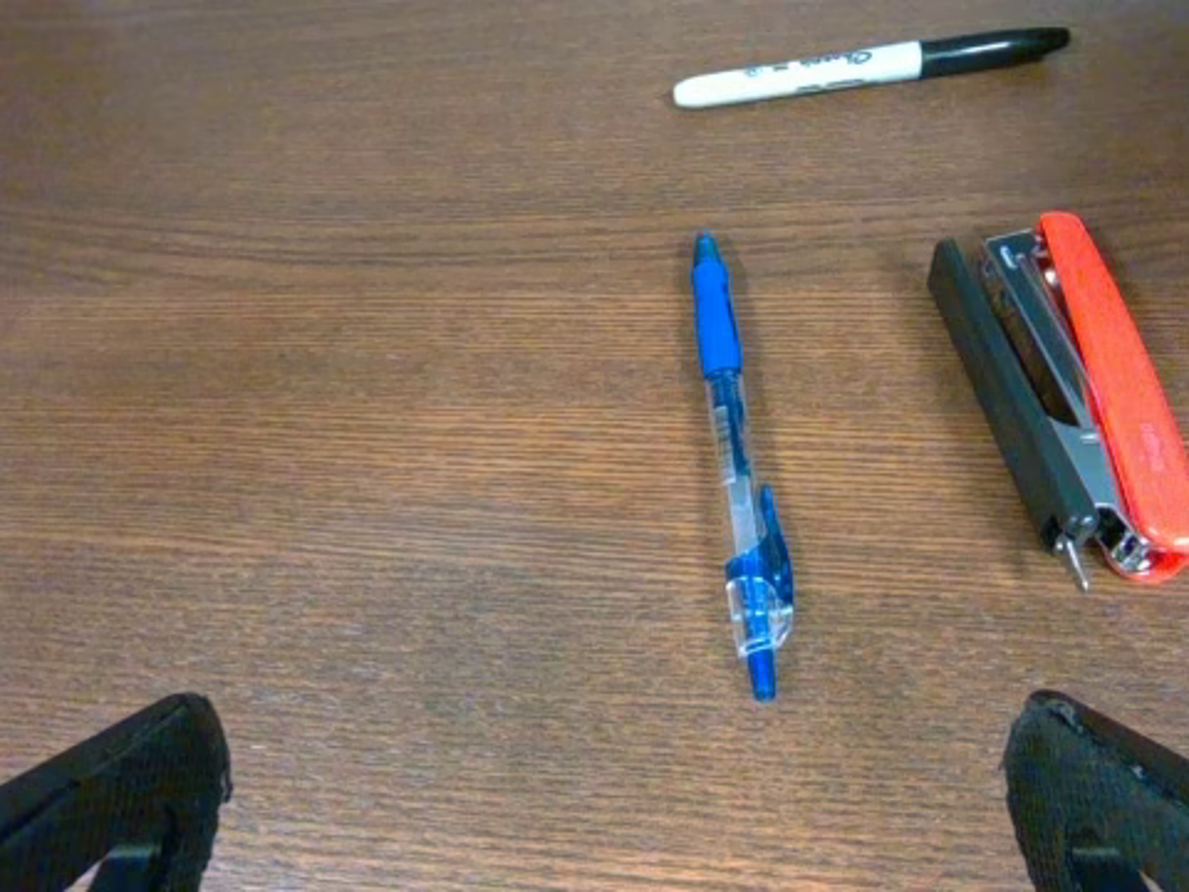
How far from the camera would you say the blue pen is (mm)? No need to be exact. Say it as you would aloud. one hundred ninety-three millimetres
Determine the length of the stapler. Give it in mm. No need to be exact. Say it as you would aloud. one hundred one millimetres
